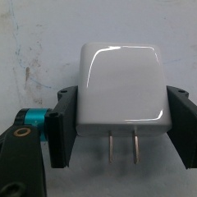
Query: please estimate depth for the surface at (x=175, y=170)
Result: 9.9cm
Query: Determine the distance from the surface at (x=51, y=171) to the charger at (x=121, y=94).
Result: 5.7cm
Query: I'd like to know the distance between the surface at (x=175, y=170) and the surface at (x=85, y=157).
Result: 5.1cm
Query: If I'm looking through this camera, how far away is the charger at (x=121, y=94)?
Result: 8.5cm
